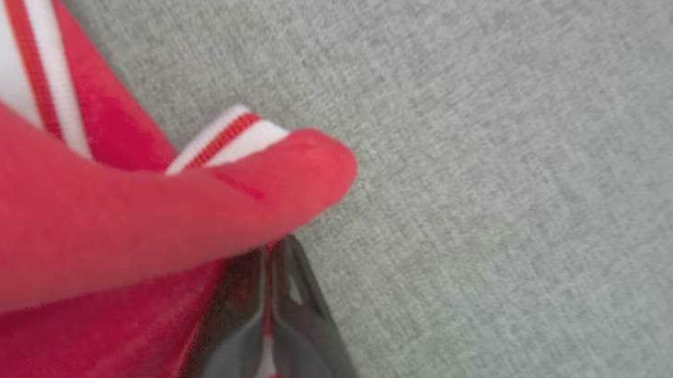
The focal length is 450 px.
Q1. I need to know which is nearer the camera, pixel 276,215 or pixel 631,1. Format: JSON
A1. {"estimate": "pixel 276,215"}

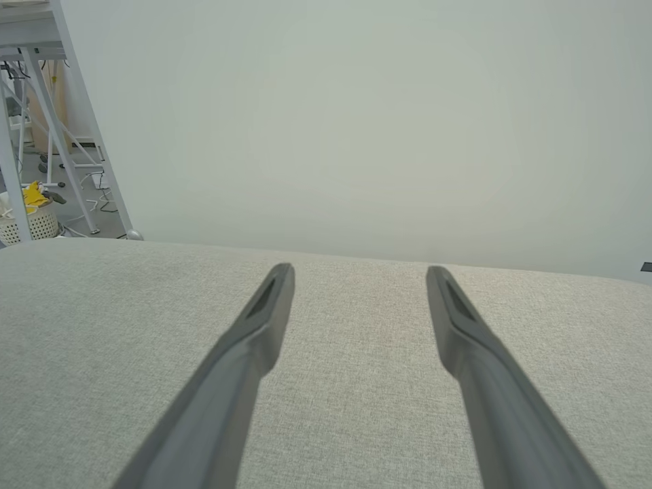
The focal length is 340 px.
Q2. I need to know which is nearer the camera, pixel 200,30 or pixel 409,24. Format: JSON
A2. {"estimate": "pixel 409,24"}

